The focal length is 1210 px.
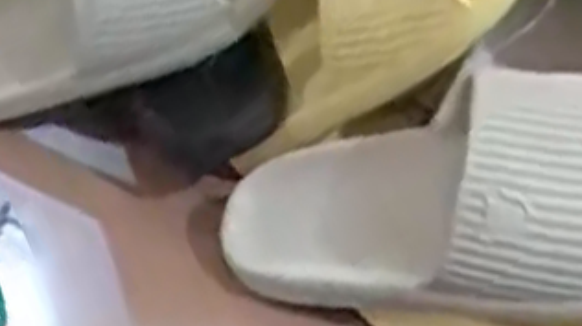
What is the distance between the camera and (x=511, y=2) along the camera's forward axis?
628mm

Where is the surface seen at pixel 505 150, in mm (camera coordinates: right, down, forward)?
(97, -6, 564)

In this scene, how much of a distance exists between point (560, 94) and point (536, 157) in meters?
0.032

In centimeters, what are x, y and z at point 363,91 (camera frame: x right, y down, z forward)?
(3.9, -3.9, 66.7)

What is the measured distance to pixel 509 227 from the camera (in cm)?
56.1

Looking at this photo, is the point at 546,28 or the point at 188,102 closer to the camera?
the point at 546,28

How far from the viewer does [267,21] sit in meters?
0.742

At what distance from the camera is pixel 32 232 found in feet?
2.427

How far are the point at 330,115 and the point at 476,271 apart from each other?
0.506ft

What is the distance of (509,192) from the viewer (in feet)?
1.838

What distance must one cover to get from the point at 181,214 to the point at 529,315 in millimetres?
253

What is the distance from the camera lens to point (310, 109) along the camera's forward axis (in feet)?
2.269

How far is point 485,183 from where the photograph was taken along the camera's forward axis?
560 millimetres

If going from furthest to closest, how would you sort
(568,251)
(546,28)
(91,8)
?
(91,8), (546,28), (568,251)

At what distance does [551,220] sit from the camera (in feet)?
1.834

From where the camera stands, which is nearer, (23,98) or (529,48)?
(529,48)

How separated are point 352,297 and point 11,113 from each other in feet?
0.951

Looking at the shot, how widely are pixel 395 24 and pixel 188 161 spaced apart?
0.605 ft

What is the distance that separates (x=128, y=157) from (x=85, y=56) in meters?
0.082

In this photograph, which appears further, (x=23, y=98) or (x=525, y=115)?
(x=23, y=98)

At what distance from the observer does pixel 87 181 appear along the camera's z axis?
795 millimetres

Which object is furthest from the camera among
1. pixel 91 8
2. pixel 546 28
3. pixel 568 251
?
pixel 91 8

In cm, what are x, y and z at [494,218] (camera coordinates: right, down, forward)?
(9.2, 2.5, 56.1)
